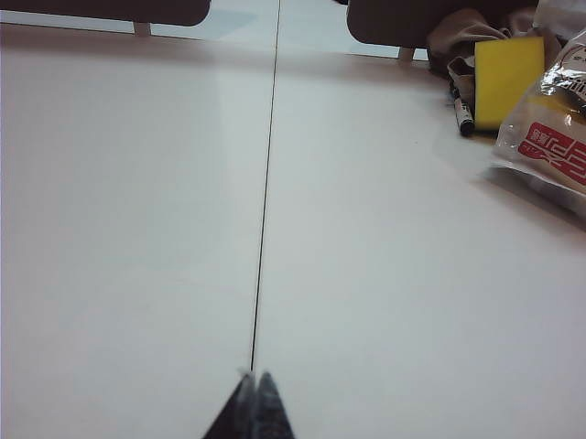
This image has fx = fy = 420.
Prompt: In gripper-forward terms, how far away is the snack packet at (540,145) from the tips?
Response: 28.1 cm

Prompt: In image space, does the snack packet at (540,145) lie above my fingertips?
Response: yes

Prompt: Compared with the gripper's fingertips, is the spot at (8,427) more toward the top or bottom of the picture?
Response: bottom

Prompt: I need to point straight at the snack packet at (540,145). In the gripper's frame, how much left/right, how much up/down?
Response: 21.1 cm to the right / 5.3 cm down

